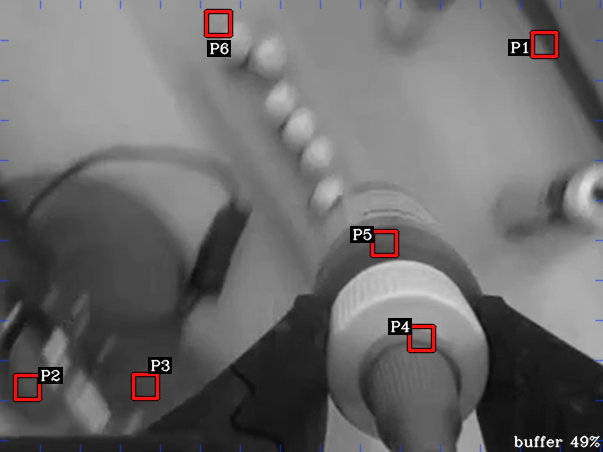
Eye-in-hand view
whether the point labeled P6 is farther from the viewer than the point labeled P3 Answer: Yes.
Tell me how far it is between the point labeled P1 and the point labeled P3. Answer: Approx. 35.3 cm.
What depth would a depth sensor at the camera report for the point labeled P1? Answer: Approx. 40.6 cm.
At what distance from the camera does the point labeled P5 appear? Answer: Approx. 10.6 cm.
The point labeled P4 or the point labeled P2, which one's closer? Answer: The point labeled P4.
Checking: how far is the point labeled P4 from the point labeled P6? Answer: Approx. 35.0 cm.
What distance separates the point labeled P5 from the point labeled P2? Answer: Approx. 29.6 cm.
